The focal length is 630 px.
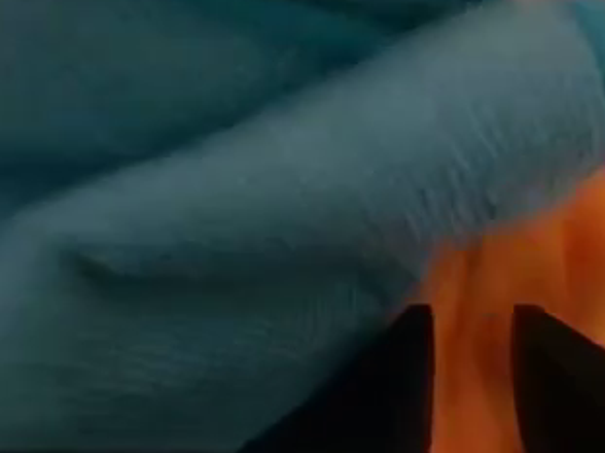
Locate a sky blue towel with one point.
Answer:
(187, 170)

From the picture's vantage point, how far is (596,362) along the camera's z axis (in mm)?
75

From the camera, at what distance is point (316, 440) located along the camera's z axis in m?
0.06

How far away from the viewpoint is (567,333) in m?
0.09

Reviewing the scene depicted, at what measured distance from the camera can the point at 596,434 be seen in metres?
0.07
